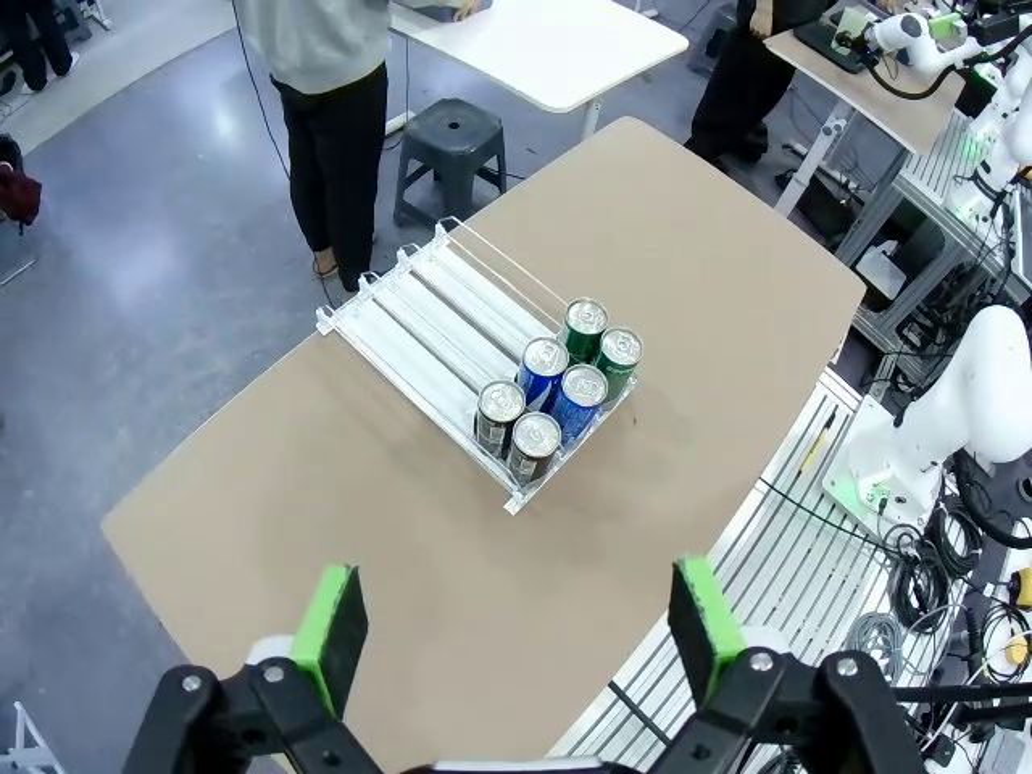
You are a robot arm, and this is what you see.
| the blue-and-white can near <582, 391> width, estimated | 4.6 centimeters |
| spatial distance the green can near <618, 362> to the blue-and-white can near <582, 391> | 5.9 centimeters |
